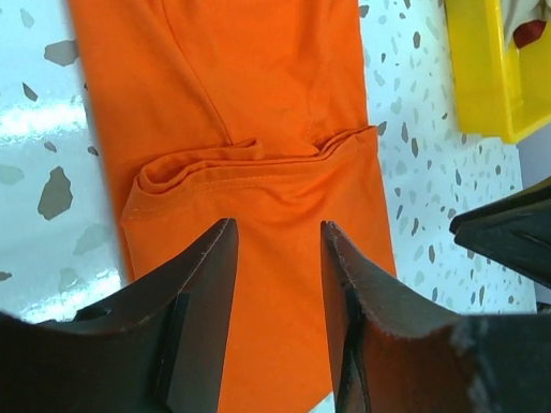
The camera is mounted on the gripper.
[INFO] required lateral move for the orange t-shirt @ (213, 5): Left.
[INFO] fingertip plane to the orange t-shirt @ (213, 5): 6.3 inches.
